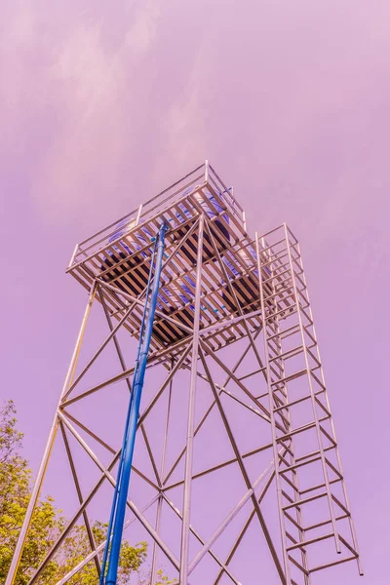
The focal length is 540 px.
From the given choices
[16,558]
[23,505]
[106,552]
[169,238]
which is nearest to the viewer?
[106,552]

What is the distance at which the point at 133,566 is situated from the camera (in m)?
18.8

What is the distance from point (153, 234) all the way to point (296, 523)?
747 cm

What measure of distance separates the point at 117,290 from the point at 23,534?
5.98 meters

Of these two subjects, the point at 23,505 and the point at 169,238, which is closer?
the point at 169,238

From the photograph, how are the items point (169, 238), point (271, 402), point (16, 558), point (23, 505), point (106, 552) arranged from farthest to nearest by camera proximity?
point (23, 505) → point (169, 238) → point (271, 402) → point (16, 558) → point (106, 552)

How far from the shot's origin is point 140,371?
9320 mm

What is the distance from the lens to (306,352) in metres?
11.8

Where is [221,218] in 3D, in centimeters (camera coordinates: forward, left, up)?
(1333, -66, 181)

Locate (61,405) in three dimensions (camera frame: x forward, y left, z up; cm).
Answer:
(1168, 287, -243)

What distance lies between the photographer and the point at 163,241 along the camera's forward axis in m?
12.7

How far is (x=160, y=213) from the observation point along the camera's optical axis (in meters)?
13.4

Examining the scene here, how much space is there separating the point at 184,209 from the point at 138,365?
17.3ft

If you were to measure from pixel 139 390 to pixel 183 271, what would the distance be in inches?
211

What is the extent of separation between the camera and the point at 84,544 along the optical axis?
19578mm

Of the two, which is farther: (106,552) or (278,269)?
(278,269)

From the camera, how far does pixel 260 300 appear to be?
1440cm

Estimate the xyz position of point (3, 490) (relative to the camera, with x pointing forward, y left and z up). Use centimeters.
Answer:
(1758, 621, -643)

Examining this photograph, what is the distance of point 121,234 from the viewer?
14.4 meters

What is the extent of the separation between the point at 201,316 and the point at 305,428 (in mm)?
5369

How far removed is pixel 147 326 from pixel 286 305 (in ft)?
19.0

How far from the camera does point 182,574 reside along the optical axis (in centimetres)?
729

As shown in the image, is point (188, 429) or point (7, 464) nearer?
point (188, 429)
